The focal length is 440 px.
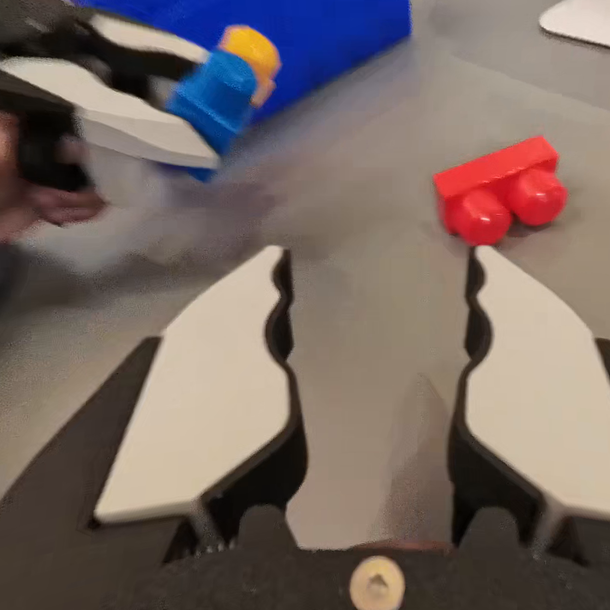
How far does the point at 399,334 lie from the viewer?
0.698 ft

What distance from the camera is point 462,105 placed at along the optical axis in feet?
1.017

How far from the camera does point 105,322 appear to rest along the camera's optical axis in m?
0.297

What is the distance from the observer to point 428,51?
37.8cm

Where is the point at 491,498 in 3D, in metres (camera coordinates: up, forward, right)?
(-0.031, 0.068, 0.030)

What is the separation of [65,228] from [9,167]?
138mm

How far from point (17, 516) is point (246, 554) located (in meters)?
0.034

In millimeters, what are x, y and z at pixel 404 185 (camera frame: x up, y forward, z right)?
(79, 278, 68)

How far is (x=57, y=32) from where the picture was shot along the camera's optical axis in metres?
0.238

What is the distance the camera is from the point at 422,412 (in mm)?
185

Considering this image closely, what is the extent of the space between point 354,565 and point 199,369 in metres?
0.047

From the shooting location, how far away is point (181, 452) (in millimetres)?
74

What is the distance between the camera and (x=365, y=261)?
0.821ft

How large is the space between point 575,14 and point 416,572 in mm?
450

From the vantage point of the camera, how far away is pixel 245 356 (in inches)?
3.54

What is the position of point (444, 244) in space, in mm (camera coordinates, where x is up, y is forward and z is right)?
(35, 236, 81)

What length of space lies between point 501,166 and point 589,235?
0.192ft
